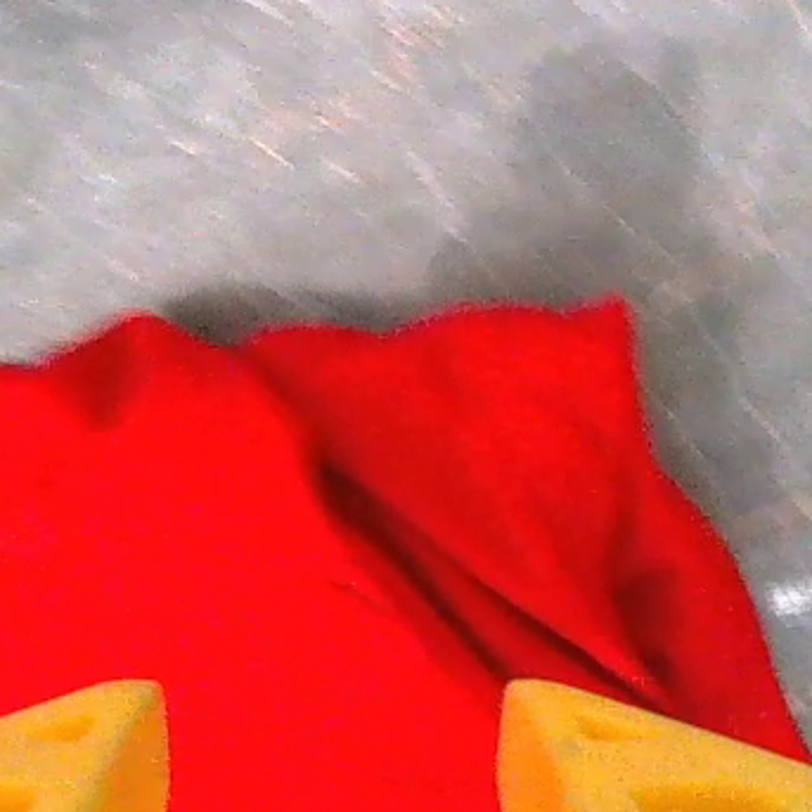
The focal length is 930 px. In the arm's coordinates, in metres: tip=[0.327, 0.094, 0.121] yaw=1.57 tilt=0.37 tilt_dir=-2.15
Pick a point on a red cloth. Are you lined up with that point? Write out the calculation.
Red cloth: pixel (330, 531)
Where the gripper would land: (451, 504)
Offset right in the picture ≈ -0.018 m
Offset up in the picture ≈ -0.003 m
Picture right, in the arm's axes = (cos(yaw), sin(yaw)) = (cos(1.57), sin(1.57)) = (0.001, 1.000)
Picture up, in the arm's axes = (-sin(yaw), cos(yaw)) = (-1.000, 0.001)
Move = offset right * picture right + offset up * picture up = -0.018 * (0.001, 1.000) + (-0.003) * (-1.000, 0.001) = (0.003, -0.018) m
Target = tip + move = (0.327, 0.094) + (0.003, -0.018) = (0.330, 0.076) m
Length of the move = sqrt(0.003^2 + (-0.018)^2) = 0.018 m
Lined up (within 0.02 m)? 0.018 < 0.02, so yes
